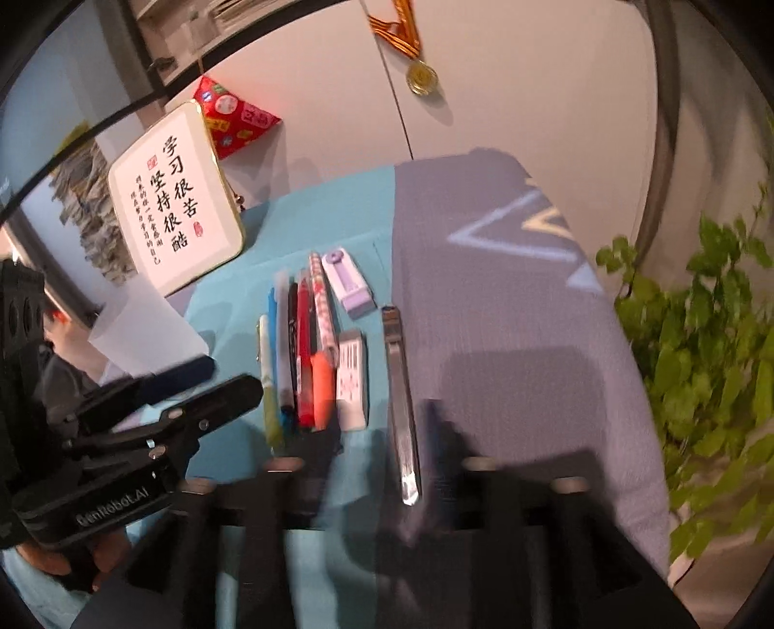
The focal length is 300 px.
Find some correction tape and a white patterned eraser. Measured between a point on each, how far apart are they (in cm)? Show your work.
Correction tape: pixel (349, 281), depth ≈ 21.6 cm
White patterned eraser: pixel (352, 382), depth ≈ 16.6 cm
Difference across the image ≈ 6.6 cm
Depth difference = 21.6 − 16.6 = 5.0 cm
Total distance = √(difference across the image² + depth difference²) = √(6.6² + 5.0²) = 8.3 cm
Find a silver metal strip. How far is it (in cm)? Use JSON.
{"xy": [402, 402], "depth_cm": 16.0}
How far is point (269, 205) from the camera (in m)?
0.408
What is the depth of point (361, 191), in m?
0.343
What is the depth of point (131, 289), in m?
0.161
